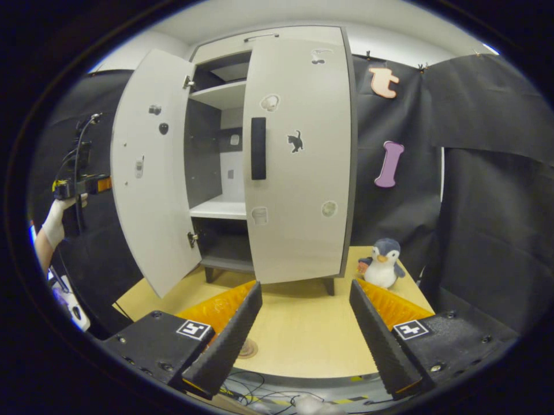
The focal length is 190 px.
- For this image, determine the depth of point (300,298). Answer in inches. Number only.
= 22.7
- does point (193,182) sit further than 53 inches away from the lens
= No.
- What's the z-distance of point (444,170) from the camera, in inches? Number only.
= 26.6
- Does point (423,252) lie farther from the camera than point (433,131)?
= Yes.
